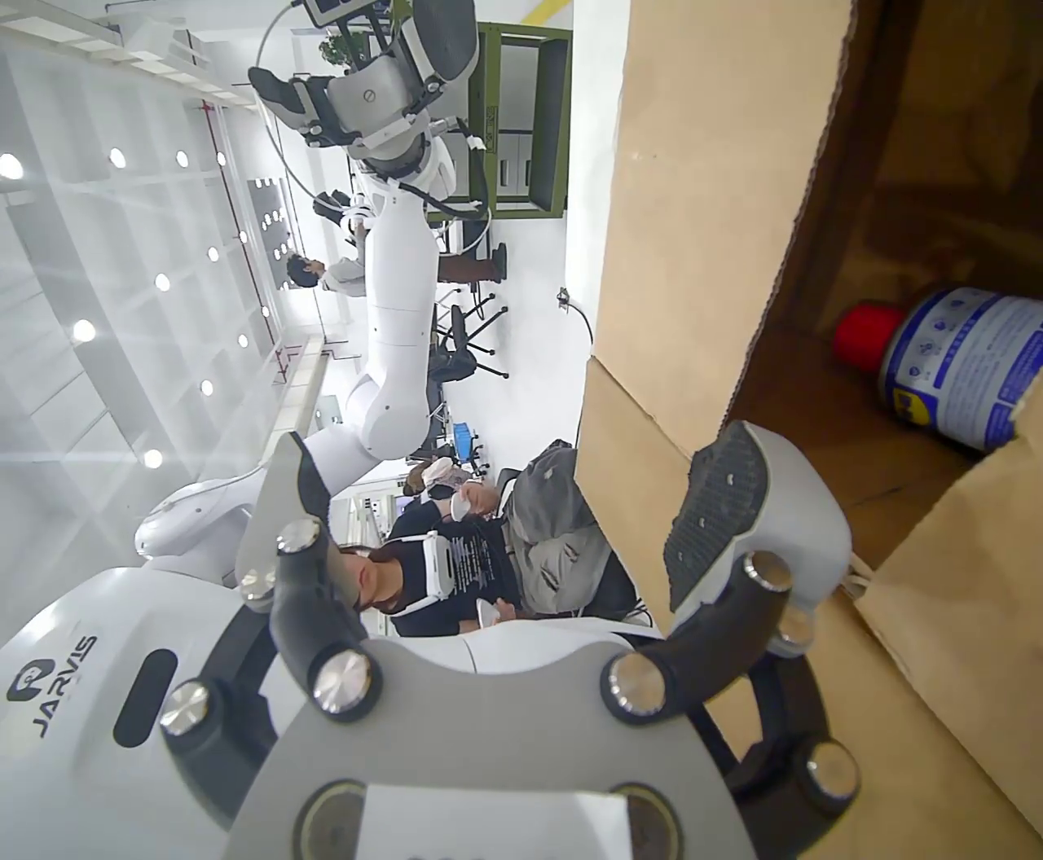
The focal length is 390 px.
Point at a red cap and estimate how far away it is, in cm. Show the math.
Position in the image: (864, 335)
Edge pixels: (850, 365), (880, 303)
Span in pixels = √((880 - 850)² + (365 - 303)²) = 69 px
True span ≈ 3.4 cm
Distance = focal length · true span / span in pixels = 390 · 3.4 / 69 = 19.2 cm
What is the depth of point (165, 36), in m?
3.551
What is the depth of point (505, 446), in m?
3.584
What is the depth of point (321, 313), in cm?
567.8
